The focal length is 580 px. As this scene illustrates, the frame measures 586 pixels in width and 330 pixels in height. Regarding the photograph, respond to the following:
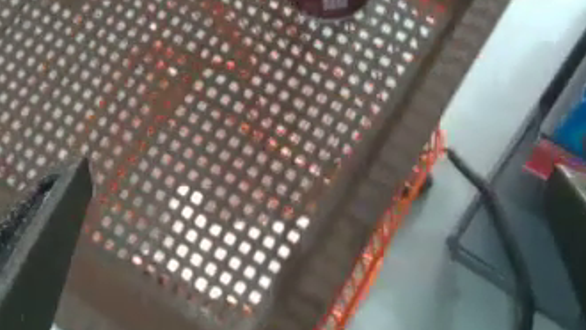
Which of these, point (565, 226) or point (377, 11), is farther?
point (377, 11)

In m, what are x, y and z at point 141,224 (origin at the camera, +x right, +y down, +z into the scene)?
(-0.095, 0.037, 0.362)

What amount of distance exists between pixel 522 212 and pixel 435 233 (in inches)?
6.53

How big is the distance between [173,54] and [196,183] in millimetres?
95

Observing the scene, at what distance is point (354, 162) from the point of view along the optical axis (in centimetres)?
36.6

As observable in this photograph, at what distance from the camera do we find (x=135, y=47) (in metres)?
0.406

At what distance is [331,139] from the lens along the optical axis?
1.233 feet

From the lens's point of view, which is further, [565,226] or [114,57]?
[114,57]

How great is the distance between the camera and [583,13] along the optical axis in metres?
1.277

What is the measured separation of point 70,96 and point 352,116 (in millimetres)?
189

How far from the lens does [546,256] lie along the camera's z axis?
3.299ft

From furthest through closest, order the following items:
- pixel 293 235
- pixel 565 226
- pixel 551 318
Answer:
1. pixel 551 318
2. pixel 293 235
3. pixel 565 226

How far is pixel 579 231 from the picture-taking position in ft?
0.380

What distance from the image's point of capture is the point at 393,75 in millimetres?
387

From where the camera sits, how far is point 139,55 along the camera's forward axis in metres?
0.402

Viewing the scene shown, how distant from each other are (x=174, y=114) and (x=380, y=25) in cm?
14.8

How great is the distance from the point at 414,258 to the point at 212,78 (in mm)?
807

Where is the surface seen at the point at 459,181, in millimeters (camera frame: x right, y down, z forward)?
(325, 35, 1169)

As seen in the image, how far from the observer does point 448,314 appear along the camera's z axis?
1046 mm

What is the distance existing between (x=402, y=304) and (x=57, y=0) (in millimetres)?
824

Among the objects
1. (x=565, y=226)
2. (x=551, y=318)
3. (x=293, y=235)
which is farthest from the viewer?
(x=551, y=318)

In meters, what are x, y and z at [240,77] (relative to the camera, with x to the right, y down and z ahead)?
(-0.035, -0.057, 0.392)
